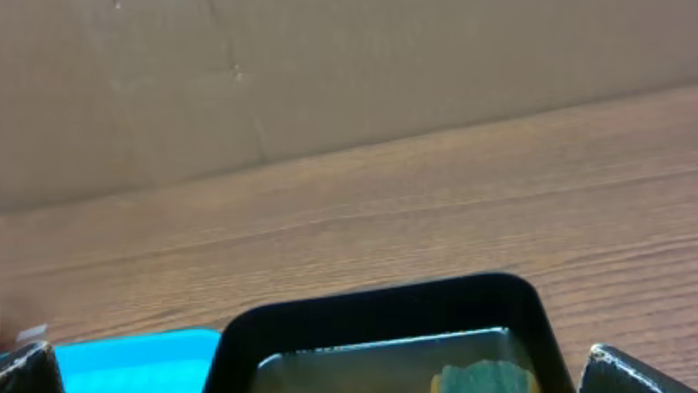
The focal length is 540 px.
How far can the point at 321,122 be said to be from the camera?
0.64m

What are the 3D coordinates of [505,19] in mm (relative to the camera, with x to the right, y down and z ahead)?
(162, -185, 568)

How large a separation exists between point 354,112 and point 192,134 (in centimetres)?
19.8

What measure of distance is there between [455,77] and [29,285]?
1.633 ft

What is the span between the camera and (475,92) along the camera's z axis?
0.61m

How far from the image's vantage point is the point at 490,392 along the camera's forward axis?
26.9 centimetres

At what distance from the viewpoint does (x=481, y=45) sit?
584 millimetres

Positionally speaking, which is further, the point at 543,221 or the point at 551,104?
the point at 551,104

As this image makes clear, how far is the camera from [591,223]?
0.42 metres

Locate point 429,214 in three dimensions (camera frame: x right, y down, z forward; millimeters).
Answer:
(70, 16, 482)

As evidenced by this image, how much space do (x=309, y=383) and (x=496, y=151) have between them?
32.5 centimetres

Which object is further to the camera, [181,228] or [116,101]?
[116,101]

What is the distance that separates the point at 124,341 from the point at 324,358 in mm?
153

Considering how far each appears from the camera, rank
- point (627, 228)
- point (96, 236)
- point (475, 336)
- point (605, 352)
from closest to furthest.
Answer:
point (605, 352), point (475, 336), point (627, 228), point (96, 236)

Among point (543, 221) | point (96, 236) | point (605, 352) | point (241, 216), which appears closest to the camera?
point (605, 352)

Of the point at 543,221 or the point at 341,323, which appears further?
the point at 543,221

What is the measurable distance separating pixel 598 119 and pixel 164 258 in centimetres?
45.9

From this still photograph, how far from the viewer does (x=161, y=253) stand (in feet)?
1.73

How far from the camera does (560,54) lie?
1.922ft

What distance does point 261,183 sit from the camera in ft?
2.04

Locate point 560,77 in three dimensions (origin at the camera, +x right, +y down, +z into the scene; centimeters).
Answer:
(23.0, -13.0, 59.9)

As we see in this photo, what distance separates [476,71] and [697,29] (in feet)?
0.73

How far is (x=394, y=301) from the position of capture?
1.118 ft
